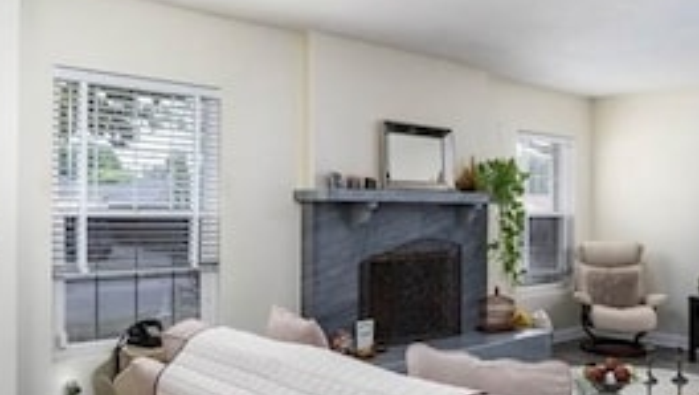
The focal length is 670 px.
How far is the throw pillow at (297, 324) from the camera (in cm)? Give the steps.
Edges: (265, 327), (329, 340)
Physical span ~ 24.2 cm
Span in pixels = sqrt((329 - 265)**2 + (340 - 327)**2) = 65 px
Depth = focal length * physical span / span in pixels = 670 * 24.2 / 65 = 249.4 cm
